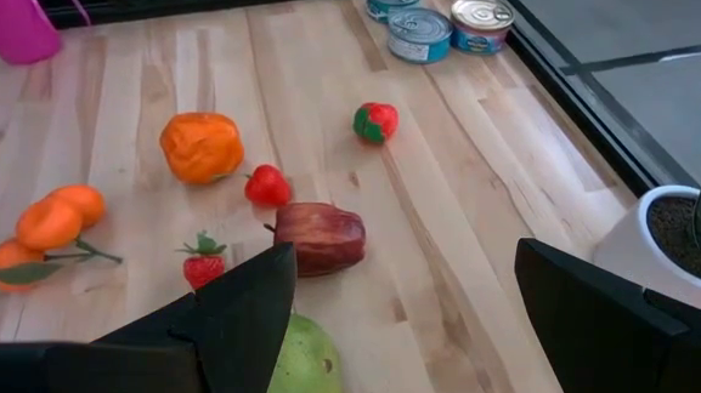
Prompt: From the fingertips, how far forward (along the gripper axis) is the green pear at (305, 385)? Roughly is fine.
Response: Approximately 8cm.

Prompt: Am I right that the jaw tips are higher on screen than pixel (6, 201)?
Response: No.

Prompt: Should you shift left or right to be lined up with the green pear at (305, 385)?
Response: Left, I think.

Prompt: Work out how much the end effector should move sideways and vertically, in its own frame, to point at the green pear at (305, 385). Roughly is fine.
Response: Go 5cm left and 13cm down.

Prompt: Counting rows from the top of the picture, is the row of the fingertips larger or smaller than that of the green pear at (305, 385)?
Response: The row number is smaller for the fingertips.

